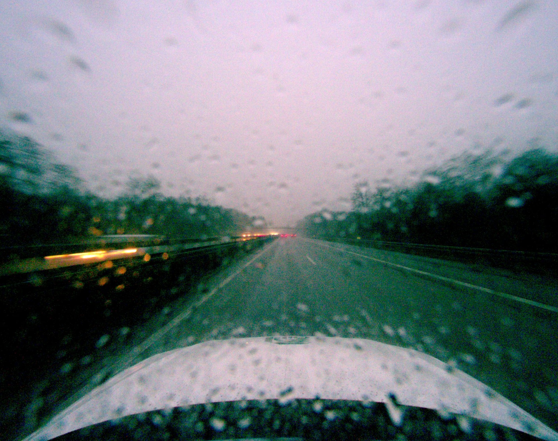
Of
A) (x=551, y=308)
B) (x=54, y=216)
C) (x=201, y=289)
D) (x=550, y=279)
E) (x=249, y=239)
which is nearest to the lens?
(x=551, y=308)

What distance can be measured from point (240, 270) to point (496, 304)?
8.46 metres

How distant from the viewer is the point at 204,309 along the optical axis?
17.9 ft

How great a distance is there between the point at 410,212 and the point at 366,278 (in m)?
42.4

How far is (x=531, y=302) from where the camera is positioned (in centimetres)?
570

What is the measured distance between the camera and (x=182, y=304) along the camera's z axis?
5895 mm

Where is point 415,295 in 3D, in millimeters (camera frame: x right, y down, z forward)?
(3283, 1787, 6495)

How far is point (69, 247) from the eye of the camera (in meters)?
5.15

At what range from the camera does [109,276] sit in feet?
19.3

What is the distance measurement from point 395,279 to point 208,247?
32.5ft

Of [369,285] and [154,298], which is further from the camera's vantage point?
[369,285]

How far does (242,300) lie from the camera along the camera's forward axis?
20.5 ft

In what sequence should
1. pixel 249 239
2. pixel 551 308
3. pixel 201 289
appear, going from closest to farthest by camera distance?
pixel 551 308
pixel 201 289
pixel 249 239

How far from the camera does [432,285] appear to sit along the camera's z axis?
7.56 m

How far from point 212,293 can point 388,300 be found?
14.2ft

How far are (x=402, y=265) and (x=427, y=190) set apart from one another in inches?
1506

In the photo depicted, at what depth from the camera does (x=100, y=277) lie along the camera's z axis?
5.67 meters

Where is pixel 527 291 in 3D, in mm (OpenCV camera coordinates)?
(6210, 1766, 6689)

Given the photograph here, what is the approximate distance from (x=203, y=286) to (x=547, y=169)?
41835 millimetres

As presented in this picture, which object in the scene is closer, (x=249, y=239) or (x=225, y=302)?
(x=225, y=302)

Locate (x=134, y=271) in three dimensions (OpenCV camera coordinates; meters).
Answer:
(-3.67, 1.27, 6.92)

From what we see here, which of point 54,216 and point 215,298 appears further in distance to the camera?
point 54,216

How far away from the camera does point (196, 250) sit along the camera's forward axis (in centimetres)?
1351
